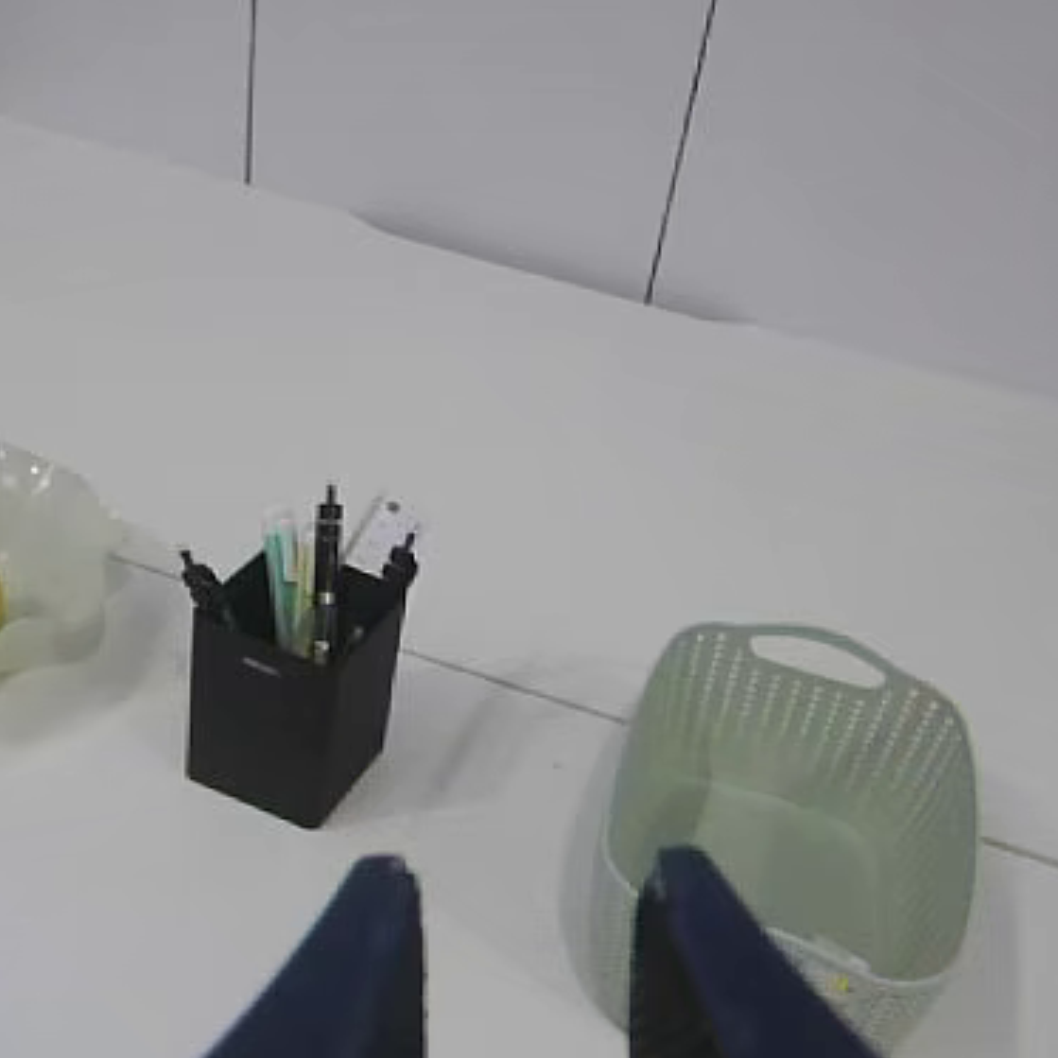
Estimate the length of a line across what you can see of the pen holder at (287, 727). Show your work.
Real size: about 9.7 cm
Opposite edges: (190, 678), (390, 707)
Size in the image = sqrt((390 - 190)^2 + (707 - 678)^2) = 202 px
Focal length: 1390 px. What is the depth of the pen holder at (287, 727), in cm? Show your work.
Depth = focal length * real size / size in the image = 1390 * 9.7 / 202 = 66.7 cm
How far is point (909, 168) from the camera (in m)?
1.125
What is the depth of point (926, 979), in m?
0.526
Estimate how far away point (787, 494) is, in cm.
99.9
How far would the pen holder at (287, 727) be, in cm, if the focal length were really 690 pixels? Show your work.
Depth = focal length * real size / size in the image = 690 * 9.7 / 202 = 33.1 cm
